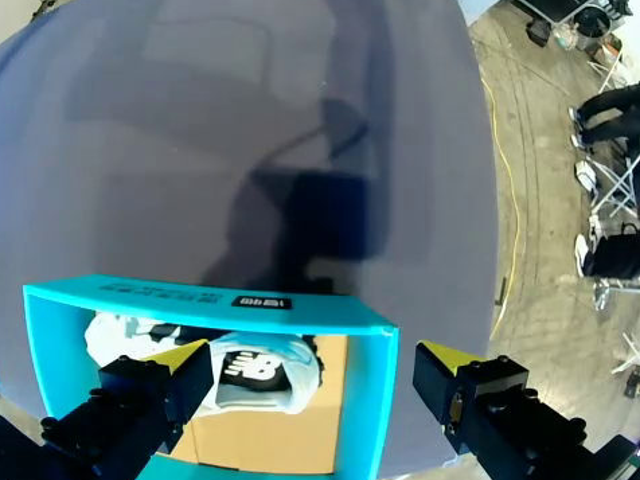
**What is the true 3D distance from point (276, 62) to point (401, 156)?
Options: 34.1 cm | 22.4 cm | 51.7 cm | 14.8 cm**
22.4 cm

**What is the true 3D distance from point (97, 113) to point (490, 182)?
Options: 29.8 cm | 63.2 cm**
63.2 cm

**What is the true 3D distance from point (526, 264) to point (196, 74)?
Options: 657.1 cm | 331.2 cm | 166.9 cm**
166.9 cm

